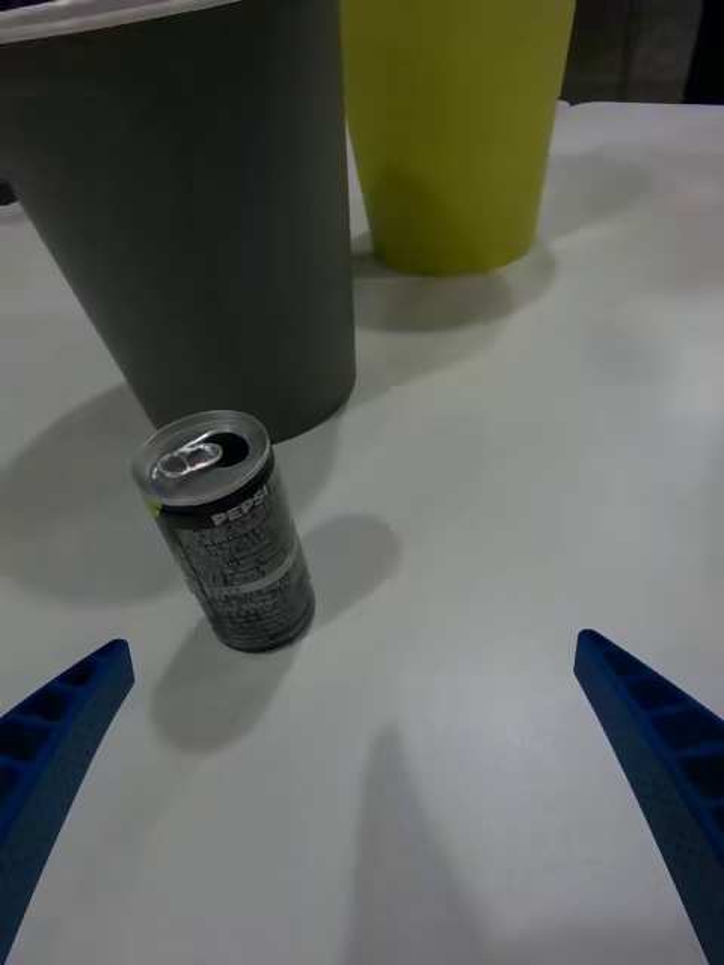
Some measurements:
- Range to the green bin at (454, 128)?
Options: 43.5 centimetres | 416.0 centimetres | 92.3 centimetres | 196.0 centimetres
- 43.5 centimetres
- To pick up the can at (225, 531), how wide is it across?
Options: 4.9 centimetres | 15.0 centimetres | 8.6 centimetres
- 4.9 centimetres
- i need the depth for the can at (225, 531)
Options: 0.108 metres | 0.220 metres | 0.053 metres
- 0.220 metres
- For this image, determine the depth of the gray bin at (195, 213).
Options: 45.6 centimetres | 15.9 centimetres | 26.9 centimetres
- 26.9 centimetres
